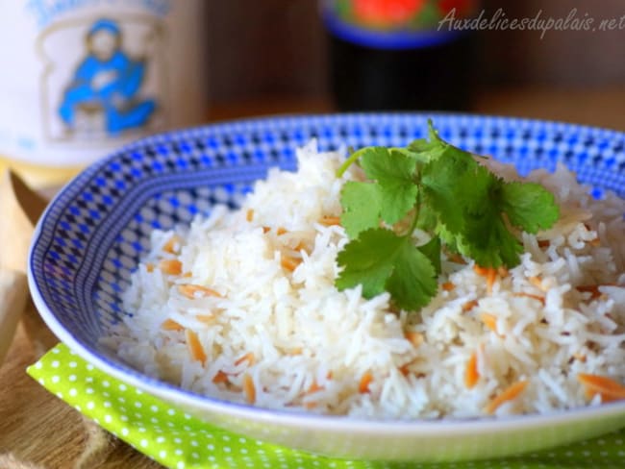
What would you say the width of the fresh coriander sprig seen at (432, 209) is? approx. 65mm
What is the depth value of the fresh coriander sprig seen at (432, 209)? approx. 487mm
